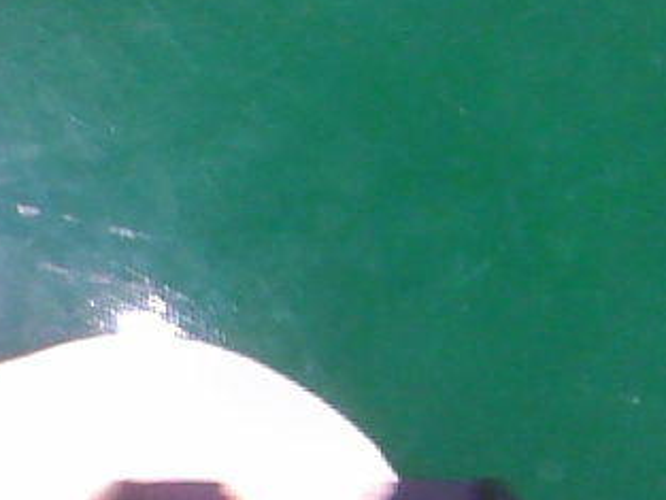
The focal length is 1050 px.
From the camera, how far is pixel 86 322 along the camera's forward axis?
0.593 ft

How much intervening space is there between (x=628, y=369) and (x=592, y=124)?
48 millimetres

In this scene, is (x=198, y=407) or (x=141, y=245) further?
(x=141, y=245)

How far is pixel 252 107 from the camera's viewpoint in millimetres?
202

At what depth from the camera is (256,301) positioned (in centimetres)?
18.4

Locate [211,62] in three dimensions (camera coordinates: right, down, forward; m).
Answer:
(-0.024, -0.036, 0.205)

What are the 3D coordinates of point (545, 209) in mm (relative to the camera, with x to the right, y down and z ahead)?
(39, -7, 196)

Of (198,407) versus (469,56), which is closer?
(198,407)

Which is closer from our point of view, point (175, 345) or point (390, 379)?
point (175, 345)

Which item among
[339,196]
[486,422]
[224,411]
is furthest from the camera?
[339,196]

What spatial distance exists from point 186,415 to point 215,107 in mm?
90

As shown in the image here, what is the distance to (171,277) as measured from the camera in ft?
0.620

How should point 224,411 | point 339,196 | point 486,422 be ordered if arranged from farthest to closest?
point 339,196 > point 486,422 > point 224,411

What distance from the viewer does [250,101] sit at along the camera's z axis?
0.666 feet

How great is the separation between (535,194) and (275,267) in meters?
0.050

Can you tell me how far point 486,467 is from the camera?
16.8 centimetres

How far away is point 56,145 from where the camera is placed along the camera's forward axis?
0.198 meters

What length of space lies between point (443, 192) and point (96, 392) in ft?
0.297

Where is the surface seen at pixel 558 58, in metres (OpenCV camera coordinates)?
(0.045, -0.038, 0.212)

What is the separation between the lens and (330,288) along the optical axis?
18.9 cm

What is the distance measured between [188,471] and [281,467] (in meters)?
0.011

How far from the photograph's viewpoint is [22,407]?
12.7 cm
